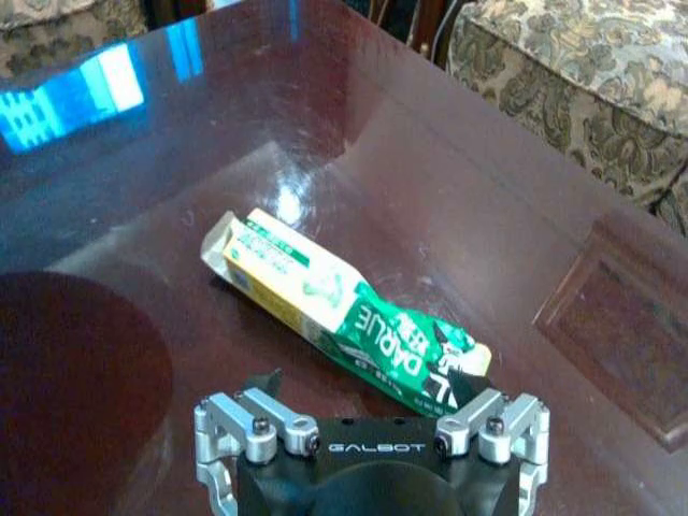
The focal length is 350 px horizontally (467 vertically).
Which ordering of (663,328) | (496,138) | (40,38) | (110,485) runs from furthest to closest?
(40,38), (496,138), (663,328), (110,485)

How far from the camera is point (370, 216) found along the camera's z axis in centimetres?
35.9

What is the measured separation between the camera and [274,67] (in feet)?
1.61

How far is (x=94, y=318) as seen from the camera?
0.894 feet

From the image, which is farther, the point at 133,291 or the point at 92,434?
the point at 133,291

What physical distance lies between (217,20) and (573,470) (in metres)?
0.62

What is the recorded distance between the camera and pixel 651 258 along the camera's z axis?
36.6cm

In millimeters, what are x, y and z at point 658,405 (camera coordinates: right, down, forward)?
(249, 84, 278)

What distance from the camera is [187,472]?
22.4 cm

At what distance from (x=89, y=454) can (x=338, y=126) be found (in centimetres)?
34.1

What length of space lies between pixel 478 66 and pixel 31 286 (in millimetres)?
897

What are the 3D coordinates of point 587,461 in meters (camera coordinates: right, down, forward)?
(0.174, 0.107, 0.251)

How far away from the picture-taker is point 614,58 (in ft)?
2.28

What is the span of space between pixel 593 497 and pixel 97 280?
40.0cm

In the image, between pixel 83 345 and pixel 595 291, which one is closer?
pixel 83 345

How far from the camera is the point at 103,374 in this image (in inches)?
9.95

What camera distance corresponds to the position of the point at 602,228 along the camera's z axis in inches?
15.00

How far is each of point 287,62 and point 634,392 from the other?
0.49 metres

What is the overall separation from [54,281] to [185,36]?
35.4 cm

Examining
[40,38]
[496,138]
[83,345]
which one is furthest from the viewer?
[40,38]

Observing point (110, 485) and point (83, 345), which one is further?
point (83, 345)

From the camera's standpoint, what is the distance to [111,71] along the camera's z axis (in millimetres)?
454

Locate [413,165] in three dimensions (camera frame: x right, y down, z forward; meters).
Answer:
(0.077, -0.088, 0.409)
